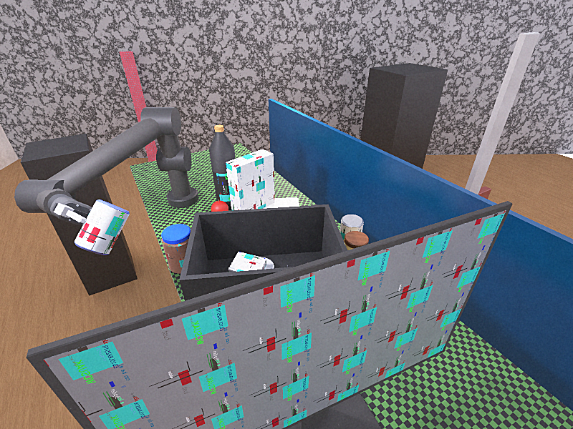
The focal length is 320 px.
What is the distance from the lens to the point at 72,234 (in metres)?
1.843

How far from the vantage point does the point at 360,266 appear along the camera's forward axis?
37.2 cm

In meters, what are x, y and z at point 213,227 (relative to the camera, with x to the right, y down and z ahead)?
(-0.208, 0.038, 0.906)

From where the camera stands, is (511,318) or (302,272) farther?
(511,318)

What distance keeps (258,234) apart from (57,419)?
1.428 meters

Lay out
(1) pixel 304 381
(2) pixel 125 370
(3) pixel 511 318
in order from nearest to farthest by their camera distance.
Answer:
(2) pixel 125 370 → (1) pixel 304 381 → (3) pixel 511 318

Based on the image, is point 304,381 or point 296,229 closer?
point 304,381

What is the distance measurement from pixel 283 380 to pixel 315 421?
0.711ft

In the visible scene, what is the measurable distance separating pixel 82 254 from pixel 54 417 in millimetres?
851

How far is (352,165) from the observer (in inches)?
50.44

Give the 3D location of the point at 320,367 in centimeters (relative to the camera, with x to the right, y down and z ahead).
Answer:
(4.9, 22.3, 46.1)

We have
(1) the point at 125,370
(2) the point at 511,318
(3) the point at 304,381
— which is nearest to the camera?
(1) the point at 125,370

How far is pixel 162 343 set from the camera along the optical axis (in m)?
0.306

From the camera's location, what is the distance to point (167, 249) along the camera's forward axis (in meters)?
0.873

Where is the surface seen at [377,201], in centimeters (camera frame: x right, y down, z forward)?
(34.7, -4.8, 121.2)

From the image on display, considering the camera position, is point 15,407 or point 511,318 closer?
point 511,318

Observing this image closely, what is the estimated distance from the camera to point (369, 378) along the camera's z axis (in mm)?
554

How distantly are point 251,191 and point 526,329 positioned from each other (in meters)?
0.906

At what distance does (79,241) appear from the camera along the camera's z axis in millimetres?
685

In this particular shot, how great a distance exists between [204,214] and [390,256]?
0.609 m

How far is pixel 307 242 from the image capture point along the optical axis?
0.974 metres

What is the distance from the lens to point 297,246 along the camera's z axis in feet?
3.212

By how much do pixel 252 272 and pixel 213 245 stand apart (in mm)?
291
